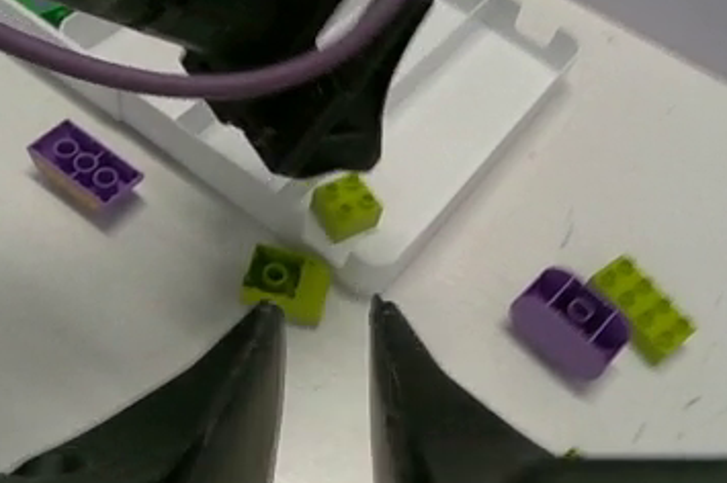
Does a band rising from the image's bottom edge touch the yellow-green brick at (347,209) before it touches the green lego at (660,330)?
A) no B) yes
A
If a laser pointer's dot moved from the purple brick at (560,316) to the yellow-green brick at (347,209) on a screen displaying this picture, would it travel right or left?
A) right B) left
B
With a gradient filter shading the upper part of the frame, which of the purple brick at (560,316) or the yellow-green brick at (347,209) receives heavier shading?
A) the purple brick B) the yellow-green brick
B
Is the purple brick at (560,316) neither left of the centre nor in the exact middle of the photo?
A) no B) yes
B
